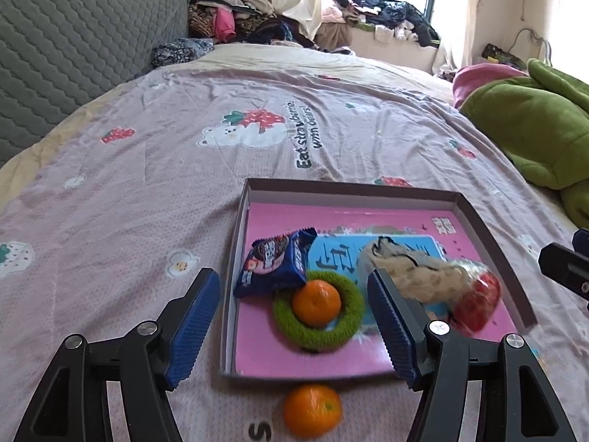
### How far into the scene is the shallow pink box lid at x=345, y=192, counting from the camera? Round it.
34 cm.

### Before I do anything, I need to know how wide the orange at x=316, y=302 is. Round it.
4 cm.

